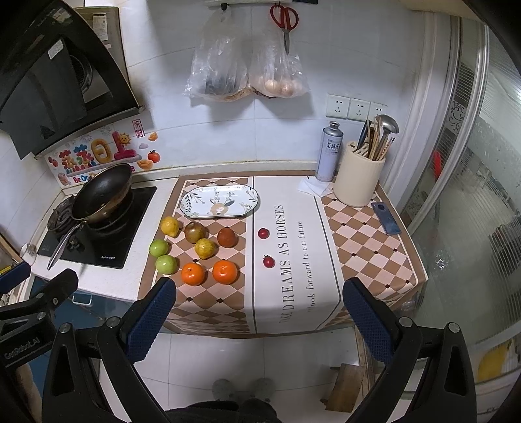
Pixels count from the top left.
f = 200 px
**Question:** Suppose the shallow plate at (223, 200) and the orange at (225, 272) traded containers that were each made to measure. Which would end up not fitting, the shallow plate at (223, 200) or the orange at (225, 272)?
**Answer:** The shallow plate.

**Question:** Is the statement that the orange at (225, 272) outsizes the shallow plate at (223, 200) in real life untrue?
**Answer:** Yes.

